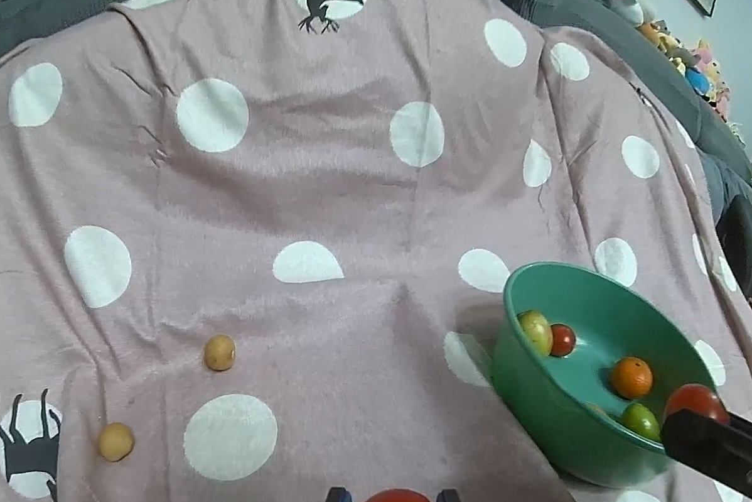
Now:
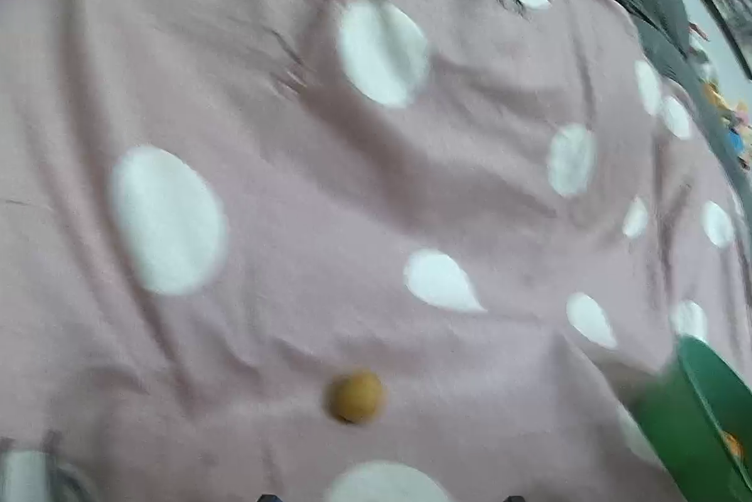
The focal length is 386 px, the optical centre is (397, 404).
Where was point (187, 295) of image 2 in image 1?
[110, 306]
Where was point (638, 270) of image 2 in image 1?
[549, 217]
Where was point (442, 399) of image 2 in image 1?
[290, 349]
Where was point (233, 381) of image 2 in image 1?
[143, 353]
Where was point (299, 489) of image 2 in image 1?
[177, 415]
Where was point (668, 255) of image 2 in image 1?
[580, 196]
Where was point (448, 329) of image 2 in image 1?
[289, 297]
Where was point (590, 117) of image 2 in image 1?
[426, 91]
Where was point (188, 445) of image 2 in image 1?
[119, 393]
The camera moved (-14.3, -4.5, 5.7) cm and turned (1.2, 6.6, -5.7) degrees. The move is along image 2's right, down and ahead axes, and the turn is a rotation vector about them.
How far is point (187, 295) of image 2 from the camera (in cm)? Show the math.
Same point in image 1: (110, 306)
Lens distortion: too large to triangulate
Depth ≈ 14.7 cm
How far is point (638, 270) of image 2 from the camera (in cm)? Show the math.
Same point in image 1: (549, 217)
Lens distortion: too large to triangulate
Depth ≈ 41.3 cm
